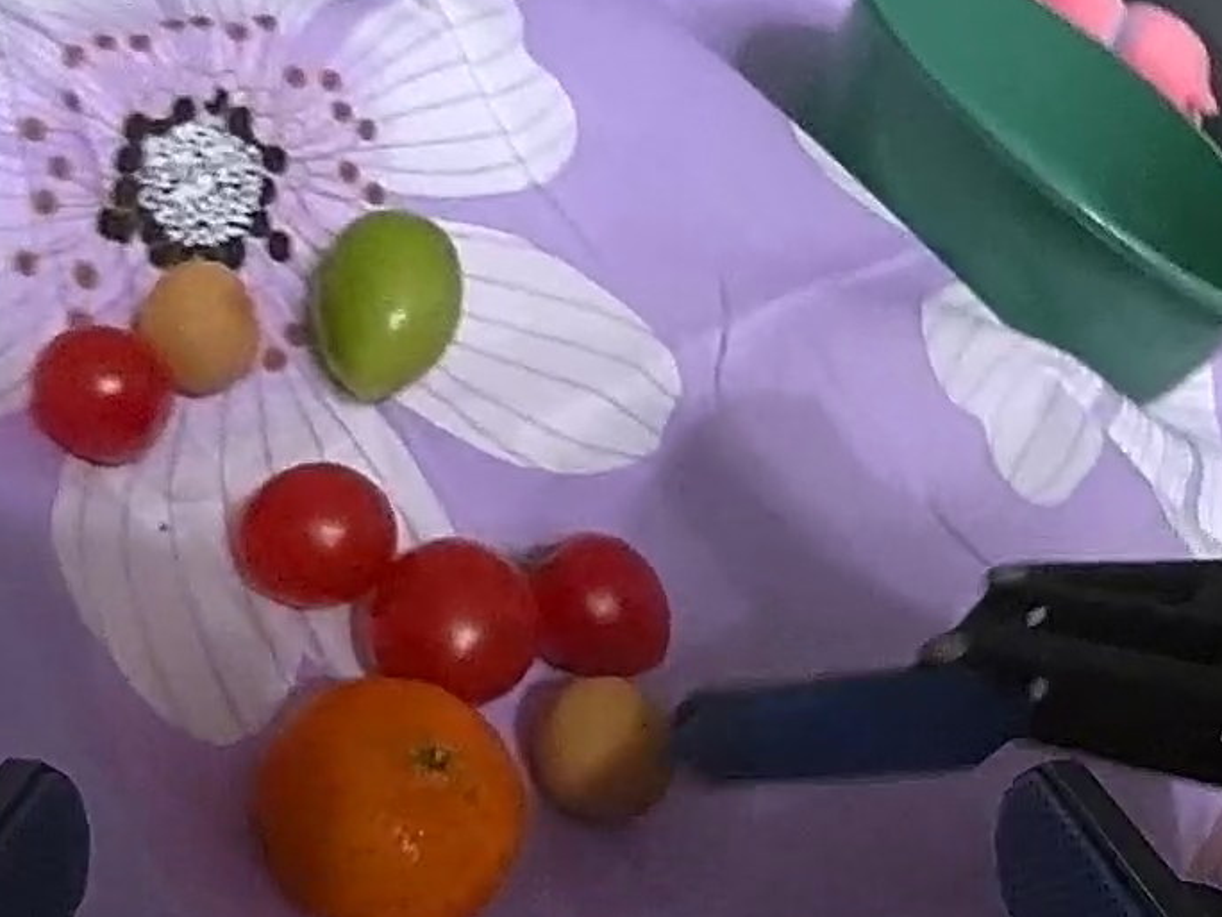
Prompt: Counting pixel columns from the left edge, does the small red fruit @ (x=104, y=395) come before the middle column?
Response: Yes.

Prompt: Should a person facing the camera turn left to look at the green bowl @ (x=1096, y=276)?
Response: Yes.

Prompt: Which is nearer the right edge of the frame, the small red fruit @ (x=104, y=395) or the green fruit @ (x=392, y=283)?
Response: The green fruit.

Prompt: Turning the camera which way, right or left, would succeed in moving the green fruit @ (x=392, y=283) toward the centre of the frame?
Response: Left.

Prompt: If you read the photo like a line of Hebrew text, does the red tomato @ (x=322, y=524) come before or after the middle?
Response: After.

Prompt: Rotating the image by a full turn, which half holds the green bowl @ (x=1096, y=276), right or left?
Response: Right.

